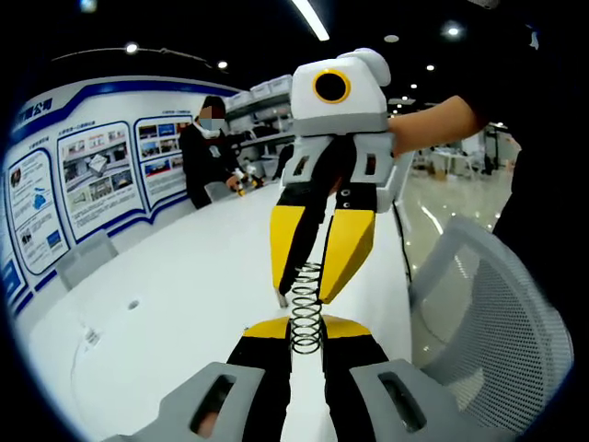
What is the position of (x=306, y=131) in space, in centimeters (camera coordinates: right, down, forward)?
(0.5, -8.0, 15.1)

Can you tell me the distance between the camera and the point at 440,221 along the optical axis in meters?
1.921

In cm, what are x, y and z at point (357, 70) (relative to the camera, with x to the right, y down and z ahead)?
(4.0, -10.9, 10.0)

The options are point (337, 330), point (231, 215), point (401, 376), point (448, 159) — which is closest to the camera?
point (401, 376)

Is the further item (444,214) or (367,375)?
(444,214)

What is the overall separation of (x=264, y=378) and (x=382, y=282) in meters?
0.351

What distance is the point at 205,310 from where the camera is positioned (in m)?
0.334

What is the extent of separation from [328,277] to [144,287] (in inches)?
23.18

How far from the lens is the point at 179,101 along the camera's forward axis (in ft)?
6.182

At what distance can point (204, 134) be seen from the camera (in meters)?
1.200

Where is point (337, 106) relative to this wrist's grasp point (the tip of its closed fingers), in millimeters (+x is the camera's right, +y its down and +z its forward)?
(24, -147, 8)

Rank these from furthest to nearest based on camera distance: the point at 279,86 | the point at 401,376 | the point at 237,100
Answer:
the point at 237,100 → the point at 279,86 → the point at 401,376

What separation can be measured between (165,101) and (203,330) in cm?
276.4

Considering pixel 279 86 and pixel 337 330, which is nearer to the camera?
pixel 337 330

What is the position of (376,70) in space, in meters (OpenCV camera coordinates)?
(0.061, -0.125, 0.111)

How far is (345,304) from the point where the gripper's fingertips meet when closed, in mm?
228

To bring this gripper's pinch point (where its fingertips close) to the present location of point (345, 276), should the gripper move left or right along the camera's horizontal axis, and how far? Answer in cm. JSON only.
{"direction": "right", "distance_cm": 1.8}

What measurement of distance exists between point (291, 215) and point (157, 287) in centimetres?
52.2

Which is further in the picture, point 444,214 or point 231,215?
point 444,214

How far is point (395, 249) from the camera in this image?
17.71 inches

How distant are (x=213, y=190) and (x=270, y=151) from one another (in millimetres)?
2323

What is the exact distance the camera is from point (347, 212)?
9.6 centimetres

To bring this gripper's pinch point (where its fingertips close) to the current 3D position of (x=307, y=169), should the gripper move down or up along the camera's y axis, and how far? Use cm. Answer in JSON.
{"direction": "up", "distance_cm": 9.7}

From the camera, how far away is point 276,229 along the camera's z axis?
0.106 meters

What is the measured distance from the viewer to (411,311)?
28.2 centimetres

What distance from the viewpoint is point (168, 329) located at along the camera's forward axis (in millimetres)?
280

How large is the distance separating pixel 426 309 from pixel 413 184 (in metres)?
4.074
